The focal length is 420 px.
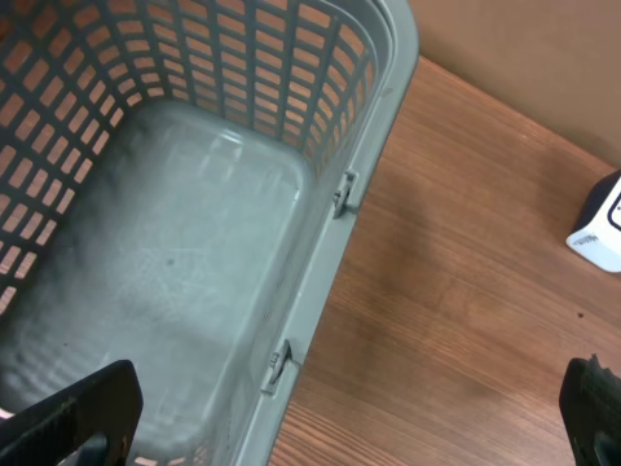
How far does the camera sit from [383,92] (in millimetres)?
255

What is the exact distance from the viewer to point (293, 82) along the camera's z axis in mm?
411

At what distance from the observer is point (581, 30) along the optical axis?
45.6cm

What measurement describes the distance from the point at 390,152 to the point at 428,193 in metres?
0.077

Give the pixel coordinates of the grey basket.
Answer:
(352, 143)

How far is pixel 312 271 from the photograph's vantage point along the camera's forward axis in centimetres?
22.7

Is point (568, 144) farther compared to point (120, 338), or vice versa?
point (568, 144)

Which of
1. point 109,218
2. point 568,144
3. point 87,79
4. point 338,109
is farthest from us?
point 568,144

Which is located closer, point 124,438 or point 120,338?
point 124,438

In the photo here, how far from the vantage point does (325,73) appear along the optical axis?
1.226 ft

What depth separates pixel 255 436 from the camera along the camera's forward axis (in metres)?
0.202

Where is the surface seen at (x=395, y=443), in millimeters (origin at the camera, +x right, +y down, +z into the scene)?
(97, 241, 471)

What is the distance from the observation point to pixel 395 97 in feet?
0.833

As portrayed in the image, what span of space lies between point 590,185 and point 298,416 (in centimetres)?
51.9

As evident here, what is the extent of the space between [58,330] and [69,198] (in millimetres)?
144

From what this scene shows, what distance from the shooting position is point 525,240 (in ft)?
1.803

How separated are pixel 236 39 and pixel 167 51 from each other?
0.324ft

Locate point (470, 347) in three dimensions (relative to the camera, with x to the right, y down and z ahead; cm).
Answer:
(20.0, 14.3, 50.6)
